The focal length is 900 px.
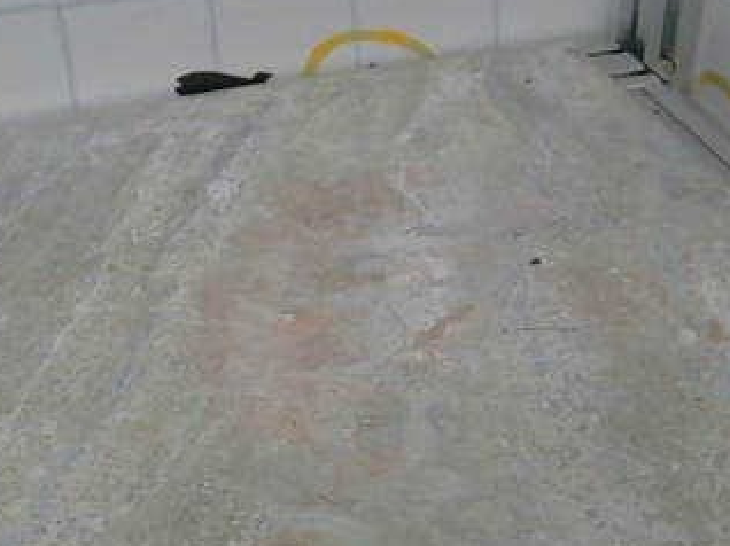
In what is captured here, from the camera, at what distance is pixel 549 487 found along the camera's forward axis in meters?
0.234

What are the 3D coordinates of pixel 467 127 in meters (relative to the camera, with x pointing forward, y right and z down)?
(0.402, 0.045, -0.064)

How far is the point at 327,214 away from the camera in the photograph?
35.1 cm

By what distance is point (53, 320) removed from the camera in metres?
0.307

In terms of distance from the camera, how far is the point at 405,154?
1.265 ft

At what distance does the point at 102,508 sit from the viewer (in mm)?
239

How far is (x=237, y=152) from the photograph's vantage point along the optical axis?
0.396m

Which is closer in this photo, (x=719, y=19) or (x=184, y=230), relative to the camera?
(x=184, y=230)

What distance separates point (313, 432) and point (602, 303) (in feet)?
0.353

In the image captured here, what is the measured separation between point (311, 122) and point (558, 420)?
0.210 meters

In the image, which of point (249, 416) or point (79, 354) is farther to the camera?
point (79, 354)

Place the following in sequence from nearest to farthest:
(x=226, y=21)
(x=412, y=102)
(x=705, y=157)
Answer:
(x=705, y=157) → (x=412, y=102) → (x=226, y=21)

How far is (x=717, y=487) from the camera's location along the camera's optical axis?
0.230m

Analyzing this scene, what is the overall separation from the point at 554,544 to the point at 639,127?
230 mm

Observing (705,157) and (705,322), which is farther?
(705,157)

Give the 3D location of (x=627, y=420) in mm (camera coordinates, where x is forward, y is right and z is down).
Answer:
(252, 76, 43)

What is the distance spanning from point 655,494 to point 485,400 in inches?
2.22

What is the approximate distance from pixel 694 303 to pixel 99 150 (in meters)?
0.259

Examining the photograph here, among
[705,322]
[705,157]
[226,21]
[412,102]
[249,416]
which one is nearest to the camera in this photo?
[249,416]

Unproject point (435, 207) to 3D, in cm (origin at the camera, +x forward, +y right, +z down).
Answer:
(35.0, 2.7, -2.5)

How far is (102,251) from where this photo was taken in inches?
13.38

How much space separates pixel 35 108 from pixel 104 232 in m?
0.161

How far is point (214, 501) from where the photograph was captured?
0.238 meters
